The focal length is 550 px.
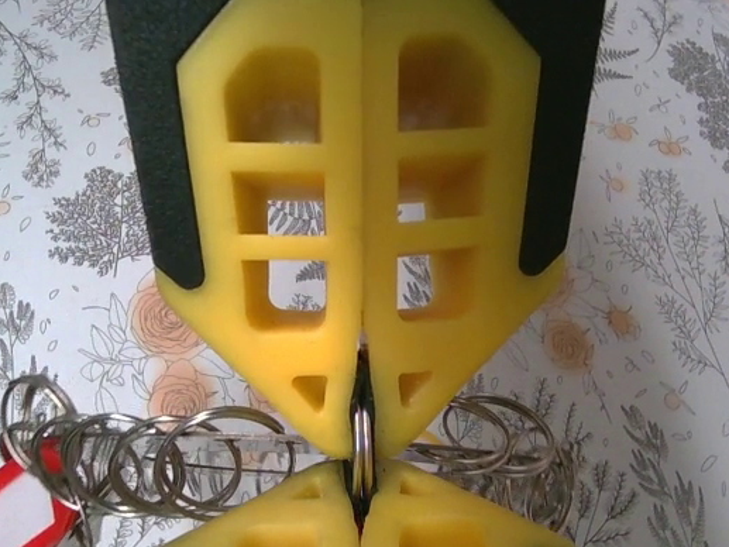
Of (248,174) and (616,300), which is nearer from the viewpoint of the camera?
(248,174)

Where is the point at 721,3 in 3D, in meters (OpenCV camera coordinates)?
(0.276, -0.209, 0.431)

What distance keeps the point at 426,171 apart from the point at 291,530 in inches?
1.94

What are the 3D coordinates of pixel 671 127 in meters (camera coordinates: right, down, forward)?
(0.206, -0.098, 0.372)

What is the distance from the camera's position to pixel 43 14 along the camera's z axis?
0.308 metres

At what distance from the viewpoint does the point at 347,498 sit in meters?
0.076

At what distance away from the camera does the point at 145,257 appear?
0.268m

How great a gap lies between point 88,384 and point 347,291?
0.215 metres

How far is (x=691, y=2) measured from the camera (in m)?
0.424

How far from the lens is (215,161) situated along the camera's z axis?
64mm

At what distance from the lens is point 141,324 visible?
0.840 feet

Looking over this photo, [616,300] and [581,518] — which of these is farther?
[616,300]

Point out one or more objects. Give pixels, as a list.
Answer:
- keyring (360, 437)

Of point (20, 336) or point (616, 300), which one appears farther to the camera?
point (616, 300)

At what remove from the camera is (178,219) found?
0.217 feet

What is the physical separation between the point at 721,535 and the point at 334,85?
319 millimetres

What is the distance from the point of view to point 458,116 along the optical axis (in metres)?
0.074

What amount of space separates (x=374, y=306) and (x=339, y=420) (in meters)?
0.018
